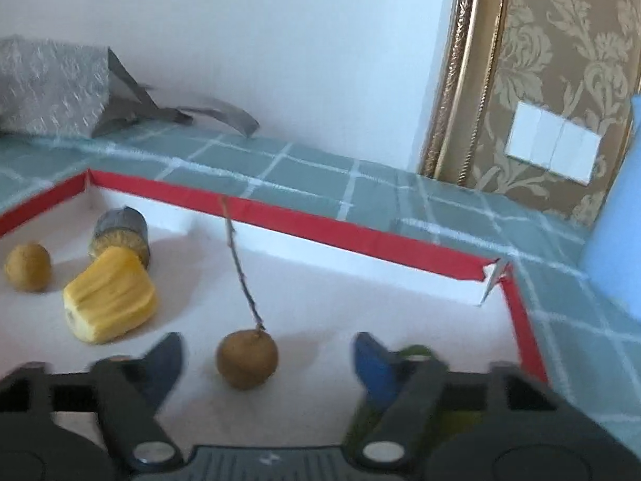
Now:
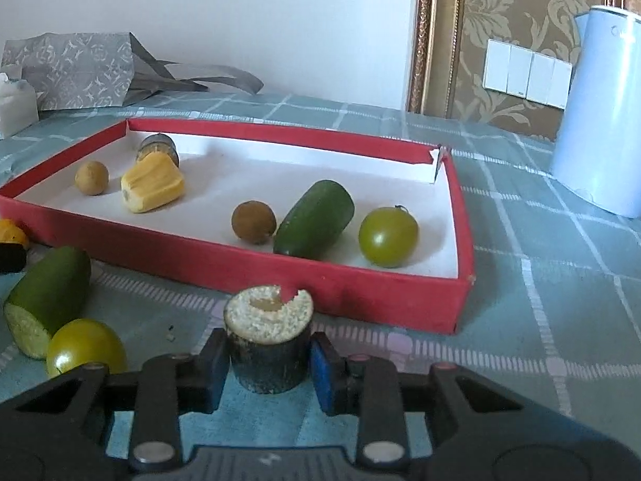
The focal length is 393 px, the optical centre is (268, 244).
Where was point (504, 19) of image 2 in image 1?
[538, 80]
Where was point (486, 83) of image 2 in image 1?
[509, 150]
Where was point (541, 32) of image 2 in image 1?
[574, 99]
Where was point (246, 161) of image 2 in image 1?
[238, 251]
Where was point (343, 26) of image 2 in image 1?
[356, 65]
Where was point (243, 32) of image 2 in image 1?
[240, 59]
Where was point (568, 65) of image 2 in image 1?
[596, 136]
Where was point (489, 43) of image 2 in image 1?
[519, 105]
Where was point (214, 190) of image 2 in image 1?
[199, 307]
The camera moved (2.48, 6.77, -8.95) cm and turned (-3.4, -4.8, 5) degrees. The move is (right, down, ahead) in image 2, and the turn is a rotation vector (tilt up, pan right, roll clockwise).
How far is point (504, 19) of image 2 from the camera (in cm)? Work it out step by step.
Match in image 1: (538, 80)
Lens distortion: too large to triangulate
Depth ~ 49.6 cm
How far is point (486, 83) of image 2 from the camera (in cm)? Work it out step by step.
Match in image 1: (509, 150)
Lens distortion: too large to triangulate
Depth ~ 56.4 cm
